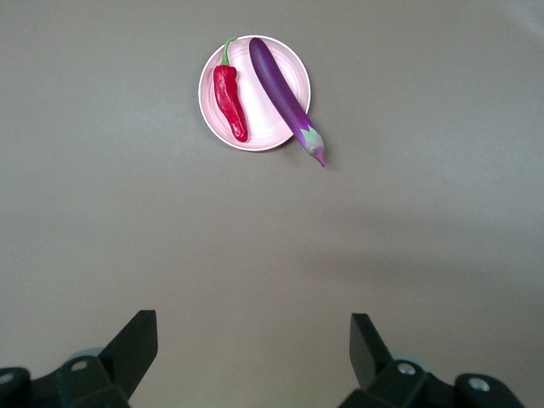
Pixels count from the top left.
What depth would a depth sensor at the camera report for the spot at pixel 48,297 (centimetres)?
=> 66.8 centimetres
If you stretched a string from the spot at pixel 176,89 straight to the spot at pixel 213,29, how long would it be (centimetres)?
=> 12.7 centimetres
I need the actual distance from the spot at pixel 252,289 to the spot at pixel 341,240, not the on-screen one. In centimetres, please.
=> 20.0 centimetres
